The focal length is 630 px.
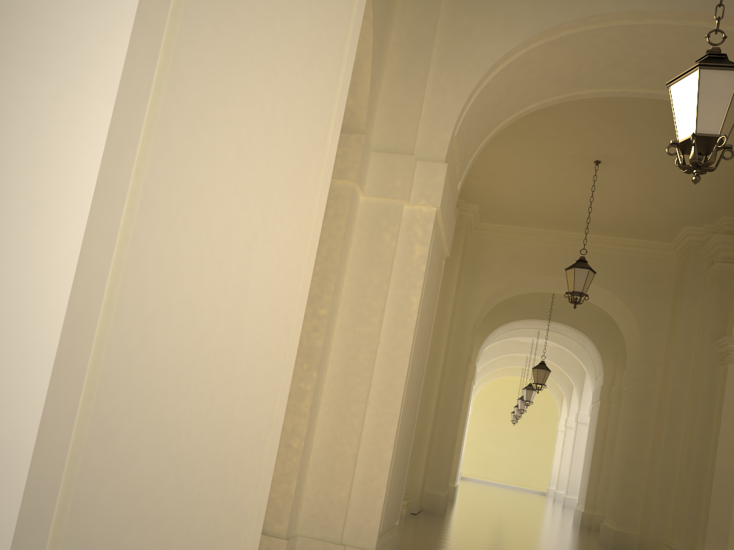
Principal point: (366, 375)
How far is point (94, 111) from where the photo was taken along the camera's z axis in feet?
4.14

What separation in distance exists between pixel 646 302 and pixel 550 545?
565 cm

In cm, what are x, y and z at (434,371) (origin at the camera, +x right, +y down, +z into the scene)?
(140, -8, 1316)

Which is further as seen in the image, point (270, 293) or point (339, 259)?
point (339, 259)

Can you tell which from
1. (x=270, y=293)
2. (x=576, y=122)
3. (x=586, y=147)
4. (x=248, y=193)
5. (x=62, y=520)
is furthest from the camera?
(x=586, y=147)

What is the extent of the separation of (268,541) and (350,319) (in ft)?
6.75

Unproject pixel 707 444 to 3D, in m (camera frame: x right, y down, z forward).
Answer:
(6.12, 1.25, 11.27)

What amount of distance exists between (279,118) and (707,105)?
119 inches

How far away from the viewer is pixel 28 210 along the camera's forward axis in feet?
4.14

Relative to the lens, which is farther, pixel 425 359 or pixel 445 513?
pixel 445 513

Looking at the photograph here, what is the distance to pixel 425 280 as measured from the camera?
587 cm

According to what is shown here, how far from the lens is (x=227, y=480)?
2.11 metres

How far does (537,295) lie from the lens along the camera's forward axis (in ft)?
60.4

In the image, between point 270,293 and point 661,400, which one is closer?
point 270,293

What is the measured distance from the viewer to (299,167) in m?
2.29

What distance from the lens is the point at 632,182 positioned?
11018 millimetres

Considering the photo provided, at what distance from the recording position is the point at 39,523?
1239mm

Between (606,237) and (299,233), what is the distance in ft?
41.7

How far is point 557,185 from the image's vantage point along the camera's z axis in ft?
38.3

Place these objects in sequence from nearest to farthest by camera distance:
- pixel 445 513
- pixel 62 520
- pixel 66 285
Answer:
pixel 66 285
pixel 62 520
pixel 445 513

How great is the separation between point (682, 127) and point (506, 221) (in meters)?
10.2

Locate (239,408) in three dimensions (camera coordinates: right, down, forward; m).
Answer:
(-0.43, 0.11, 2.10)

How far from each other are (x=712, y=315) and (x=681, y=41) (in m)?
6.87
